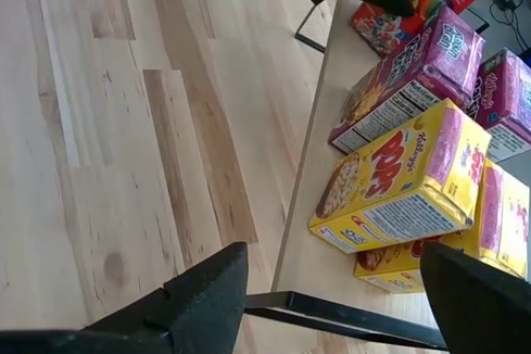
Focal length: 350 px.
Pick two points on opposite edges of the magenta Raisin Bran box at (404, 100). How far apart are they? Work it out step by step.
True size: about 13.1 cm
Edge pixels: (347, 153), (476, 35)
Apparent size = sqrt((476 - 347)^2 + (153 - 35)^2) = 175 px
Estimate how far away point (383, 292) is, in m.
0.306
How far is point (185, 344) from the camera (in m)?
0.063
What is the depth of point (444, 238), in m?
0.219
